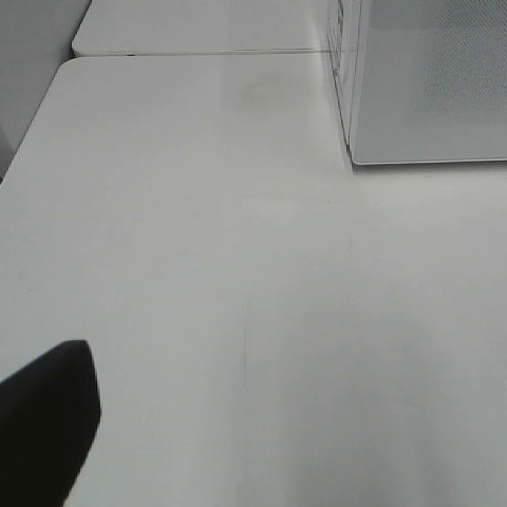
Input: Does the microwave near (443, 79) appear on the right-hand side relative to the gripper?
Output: yes
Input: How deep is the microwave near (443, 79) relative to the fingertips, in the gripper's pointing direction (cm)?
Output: Estimated 37.5 cm.
